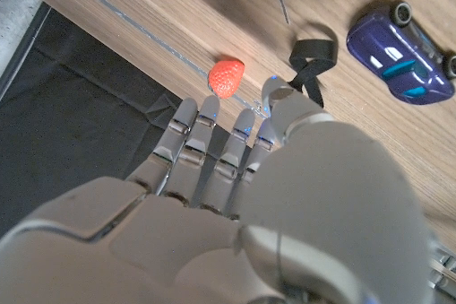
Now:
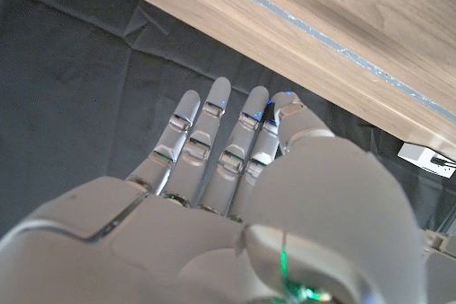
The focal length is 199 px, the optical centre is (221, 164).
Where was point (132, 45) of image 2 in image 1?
[151, 121]
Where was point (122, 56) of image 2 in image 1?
[140, 128]
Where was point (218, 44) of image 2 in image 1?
[225, 133]
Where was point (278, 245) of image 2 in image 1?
moved
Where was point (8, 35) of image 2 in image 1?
[45, 95]
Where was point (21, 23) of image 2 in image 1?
[60, 88]
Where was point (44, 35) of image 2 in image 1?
[77, 100]
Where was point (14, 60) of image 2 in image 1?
[42, 115]
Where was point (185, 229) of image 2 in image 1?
moved
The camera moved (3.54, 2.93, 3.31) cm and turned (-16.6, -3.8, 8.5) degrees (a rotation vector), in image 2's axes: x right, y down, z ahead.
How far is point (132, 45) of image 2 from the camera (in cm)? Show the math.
In image 1: (151, 121)
Lens distortion: small, but non-square pixels can throw off triangulation
Estimated depth ≈ 51.5 cm
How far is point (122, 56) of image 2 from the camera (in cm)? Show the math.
In image 1: (140, 128)
Lens distortion: small, but non-square pixels can throw off triangulation
Estimated depth ≈ 51.9 cm
